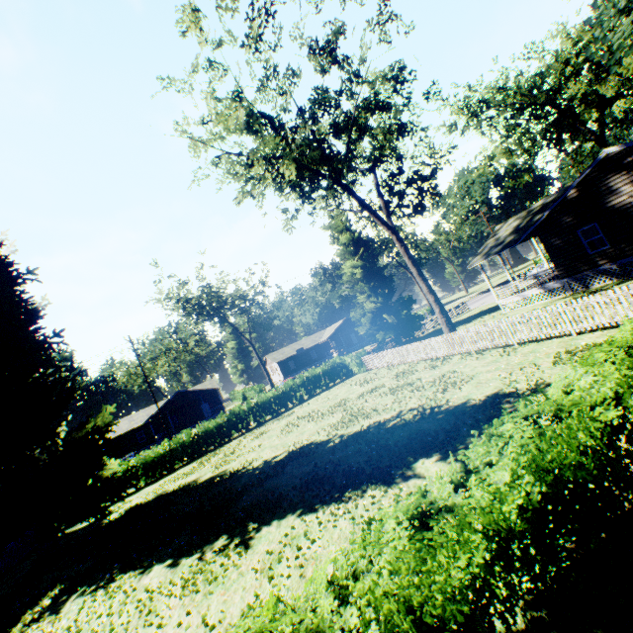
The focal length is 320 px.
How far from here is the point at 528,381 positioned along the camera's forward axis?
33.1 feet

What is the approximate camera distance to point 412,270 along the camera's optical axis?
20312mm

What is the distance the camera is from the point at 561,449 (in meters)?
3.45

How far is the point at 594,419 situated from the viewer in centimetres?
377

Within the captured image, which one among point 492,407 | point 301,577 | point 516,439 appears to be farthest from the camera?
point 492,407

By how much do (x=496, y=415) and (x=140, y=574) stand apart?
36.7 ft

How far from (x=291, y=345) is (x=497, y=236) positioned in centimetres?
4853

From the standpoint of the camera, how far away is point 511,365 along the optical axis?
12258mm

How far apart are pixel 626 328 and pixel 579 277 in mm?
17994

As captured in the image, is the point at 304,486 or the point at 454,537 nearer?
the point at 454,537

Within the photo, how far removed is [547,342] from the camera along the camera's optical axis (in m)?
13.0

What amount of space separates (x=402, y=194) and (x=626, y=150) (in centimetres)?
1117

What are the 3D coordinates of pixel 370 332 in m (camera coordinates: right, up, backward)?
(5.55, -1.68, -32.59)

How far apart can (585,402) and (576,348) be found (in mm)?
8526

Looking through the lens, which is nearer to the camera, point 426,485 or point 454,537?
point 454,537

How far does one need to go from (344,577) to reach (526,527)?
71.4 inches

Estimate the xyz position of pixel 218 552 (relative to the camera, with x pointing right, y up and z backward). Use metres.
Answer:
(-2.62, -6.28, -8.42)

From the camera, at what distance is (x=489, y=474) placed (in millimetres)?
3592

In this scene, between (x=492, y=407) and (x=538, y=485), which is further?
(x=492, y=407)

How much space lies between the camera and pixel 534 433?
12.8 ft

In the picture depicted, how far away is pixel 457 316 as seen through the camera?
124 ft

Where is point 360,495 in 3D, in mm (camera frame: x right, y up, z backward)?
(1085, -4402, -7805)

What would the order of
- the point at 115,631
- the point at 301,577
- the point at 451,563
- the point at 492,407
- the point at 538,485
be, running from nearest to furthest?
1. the point at 451,563
2. the point at 538,485
3. the point at 301,577
4. the point at 115,631
5. the point at 492,407
